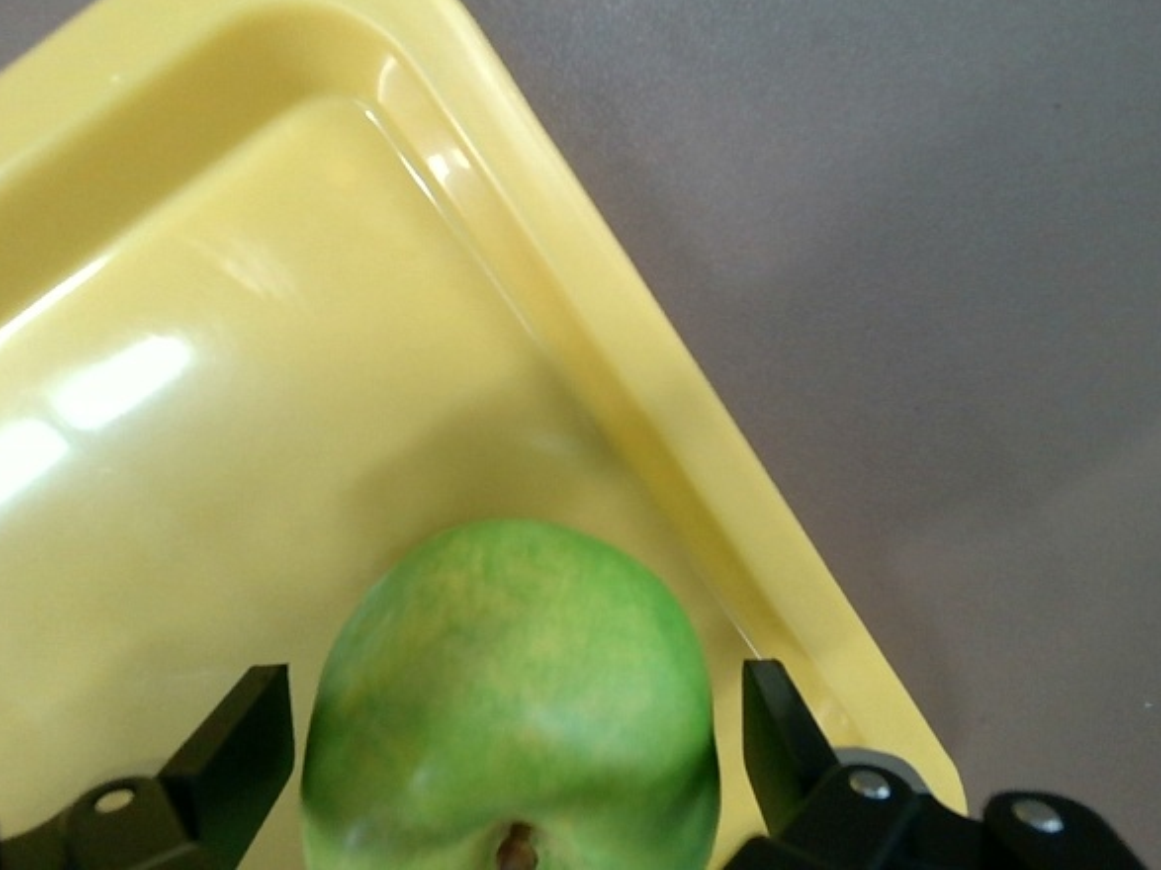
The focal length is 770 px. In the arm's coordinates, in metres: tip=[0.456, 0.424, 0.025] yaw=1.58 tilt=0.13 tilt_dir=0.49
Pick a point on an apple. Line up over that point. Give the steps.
Apple: at (509, 702)
Spot straight below the gripper: (517, 676)
Offset right in the picture ≈ -0.001 m
Offset up in the picture ≈ 0.021 m, ignoring height (the point only appears below the landing spot because of the viewpoint)
Picture right, in the arm's axes = (cos(yaw), sin(yaw)) = (cos(1.58), sin(1.58)) = (-0.009, 1.000)
Picture up, in the arm's axes = (-sin(yaw), cos(yaw)) = (-1.000, -0.009)
Move = offset right * picture right + offset up * picture up = -0.001 * (-0.009, 1.000) + 0.021 * (-1.000, -0.009) = (-0.021, -0.001) m
Goal = tip + move = (0.456, 0.424) + (-0.021, -0.001) = (0.435, 0.423) m
Length of the move = sqrt((-0.021)^2 + (-0.001)^2) = 0.021 m
Lined up to begin with (within 0.02 m)? 0.021 >= 0.02, so no
